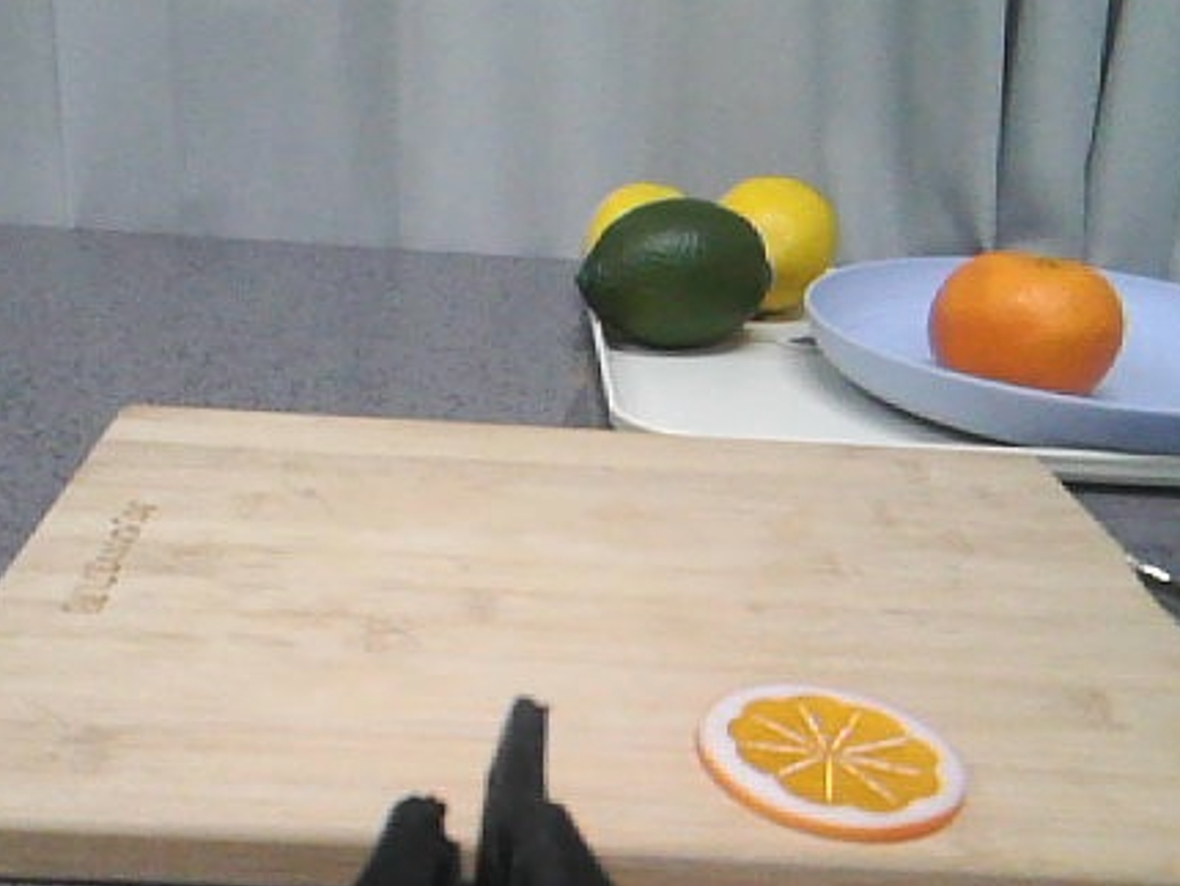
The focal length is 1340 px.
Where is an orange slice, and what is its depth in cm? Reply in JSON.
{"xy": [824, 761], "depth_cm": 30.2}
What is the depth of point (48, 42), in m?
0.729
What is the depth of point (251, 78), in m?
0.741
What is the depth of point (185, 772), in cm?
29.3
